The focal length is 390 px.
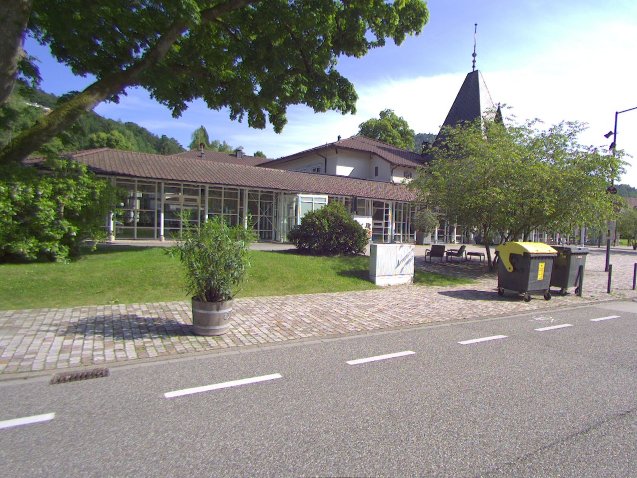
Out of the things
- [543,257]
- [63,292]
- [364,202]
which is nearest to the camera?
[63,292]

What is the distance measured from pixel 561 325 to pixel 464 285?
420 cm

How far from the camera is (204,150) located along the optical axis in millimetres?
56914

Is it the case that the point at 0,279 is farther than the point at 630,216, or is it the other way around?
the point at 630,216

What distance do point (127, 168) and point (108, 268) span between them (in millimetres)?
13635

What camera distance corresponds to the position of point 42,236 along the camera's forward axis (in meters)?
10.3

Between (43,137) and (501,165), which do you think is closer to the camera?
(43,137)

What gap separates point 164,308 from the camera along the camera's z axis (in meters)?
7.10

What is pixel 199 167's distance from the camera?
2467cm

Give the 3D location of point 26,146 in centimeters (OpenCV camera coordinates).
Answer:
(-813, -249, 1162)

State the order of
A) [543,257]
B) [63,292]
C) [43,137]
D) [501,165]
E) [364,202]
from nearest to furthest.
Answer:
[63,292] → [543,257] → [43,137] → [501,165] → [364,202]

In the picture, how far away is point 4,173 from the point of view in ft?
36.8

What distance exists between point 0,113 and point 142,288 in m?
5.99

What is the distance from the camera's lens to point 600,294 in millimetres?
10923

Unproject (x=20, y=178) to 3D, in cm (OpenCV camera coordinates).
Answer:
(-722, -141, 1011)

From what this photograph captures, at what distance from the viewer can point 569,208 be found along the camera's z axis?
13232mm

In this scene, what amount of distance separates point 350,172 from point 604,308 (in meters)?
30.0

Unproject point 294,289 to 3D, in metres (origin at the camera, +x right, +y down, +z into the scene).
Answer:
(-0.54, 1.15, 9.38)

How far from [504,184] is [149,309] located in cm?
1157

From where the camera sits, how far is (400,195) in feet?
98.2

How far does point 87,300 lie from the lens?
24.6ft

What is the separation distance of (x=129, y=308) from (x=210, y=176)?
55.9 ft

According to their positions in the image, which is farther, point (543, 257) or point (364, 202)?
point (364, 202)
